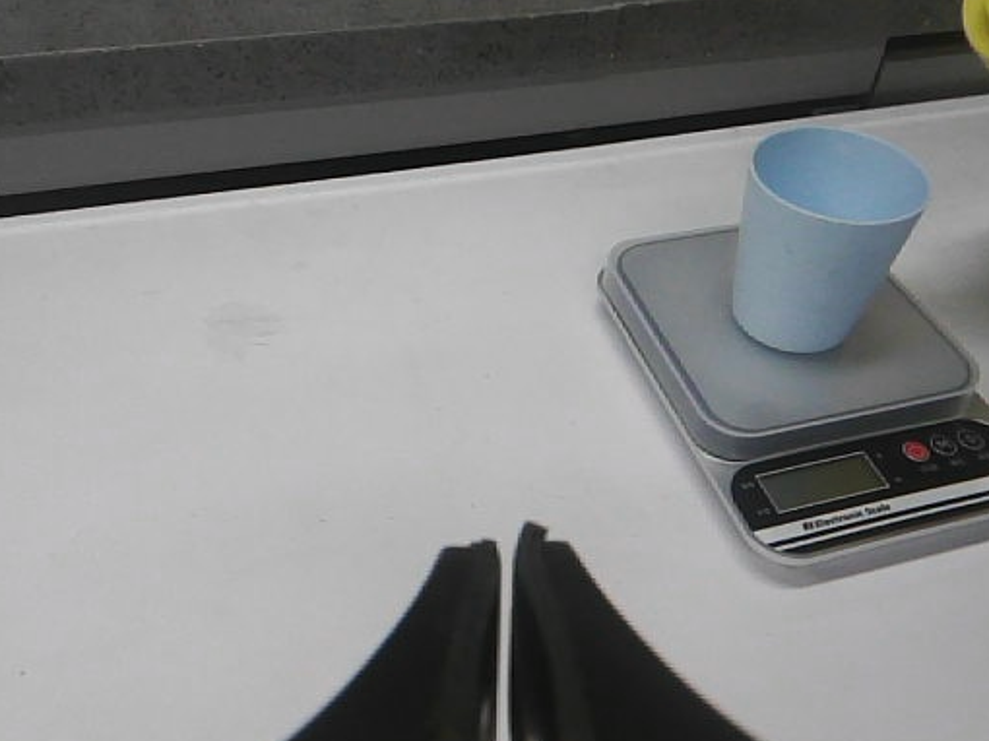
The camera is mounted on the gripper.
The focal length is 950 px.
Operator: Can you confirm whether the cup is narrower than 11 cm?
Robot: Yes
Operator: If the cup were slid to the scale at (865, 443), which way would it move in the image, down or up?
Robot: down
